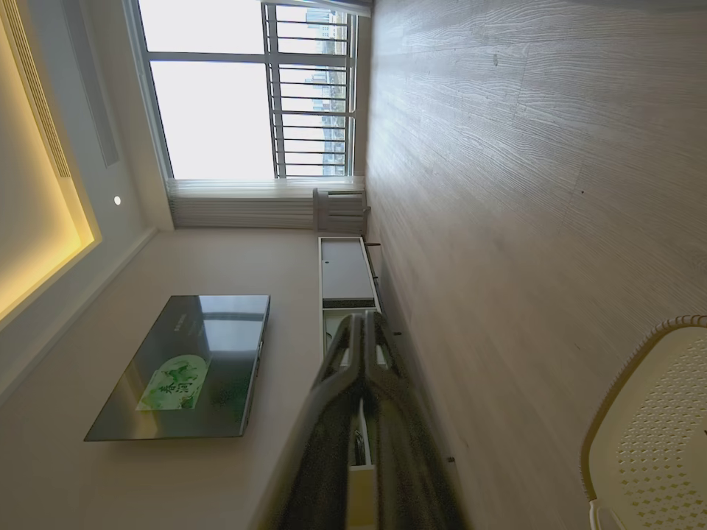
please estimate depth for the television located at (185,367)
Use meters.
approx. 2.11 m

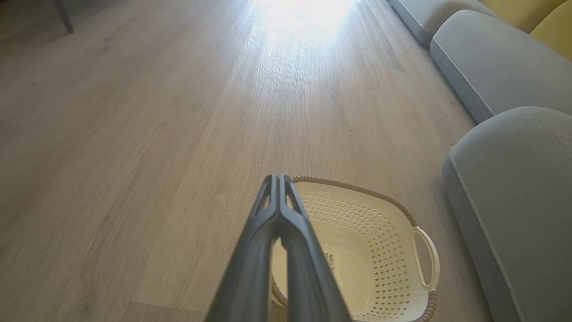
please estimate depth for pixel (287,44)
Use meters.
approx. 1.11 m

